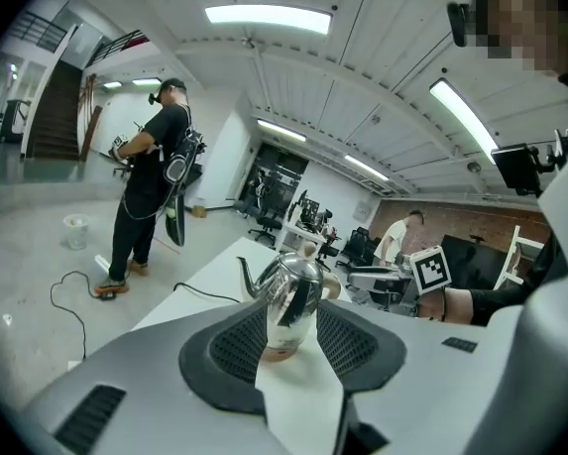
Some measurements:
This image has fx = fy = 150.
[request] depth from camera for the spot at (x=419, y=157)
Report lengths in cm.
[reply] 211cm.
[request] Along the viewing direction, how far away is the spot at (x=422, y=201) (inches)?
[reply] 119in.
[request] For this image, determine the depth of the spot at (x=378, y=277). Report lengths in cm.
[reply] 25cm.
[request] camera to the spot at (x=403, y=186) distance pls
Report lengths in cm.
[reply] 332cm.
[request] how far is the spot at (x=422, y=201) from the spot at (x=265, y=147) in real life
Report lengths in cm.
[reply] 497cm.
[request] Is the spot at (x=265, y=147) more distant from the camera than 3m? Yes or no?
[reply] Yes.
